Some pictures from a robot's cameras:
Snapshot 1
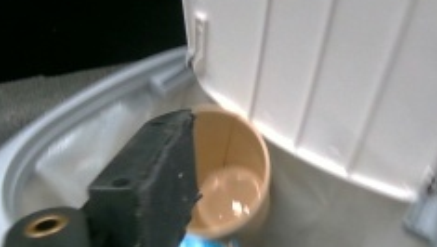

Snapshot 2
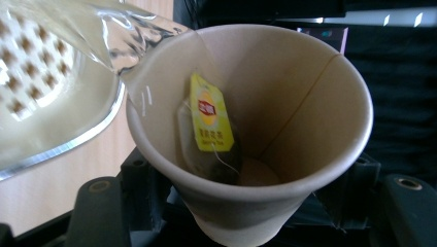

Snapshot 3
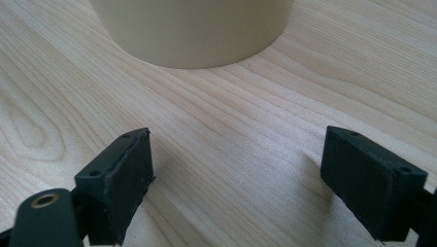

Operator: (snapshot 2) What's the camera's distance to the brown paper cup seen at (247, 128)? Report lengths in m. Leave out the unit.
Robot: 0.147
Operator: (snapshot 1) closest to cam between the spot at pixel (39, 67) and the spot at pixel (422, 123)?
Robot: spot at pixel (422, 123)
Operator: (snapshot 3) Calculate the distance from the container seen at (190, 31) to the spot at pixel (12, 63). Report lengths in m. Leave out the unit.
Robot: 0.113
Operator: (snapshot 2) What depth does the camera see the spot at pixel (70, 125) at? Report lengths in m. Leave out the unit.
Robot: 0.128
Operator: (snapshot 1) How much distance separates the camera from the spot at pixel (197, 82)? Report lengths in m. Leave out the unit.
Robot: 0.248
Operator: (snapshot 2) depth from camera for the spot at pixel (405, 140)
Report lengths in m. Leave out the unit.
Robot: 1.954
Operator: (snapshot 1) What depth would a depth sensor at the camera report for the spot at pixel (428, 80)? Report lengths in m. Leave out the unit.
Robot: 0.159
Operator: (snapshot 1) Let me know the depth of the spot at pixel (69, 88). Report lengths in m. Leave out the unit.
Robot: 1.591
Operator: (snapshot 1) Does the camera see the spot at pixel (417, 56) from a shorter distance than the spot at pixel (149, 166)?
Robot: no
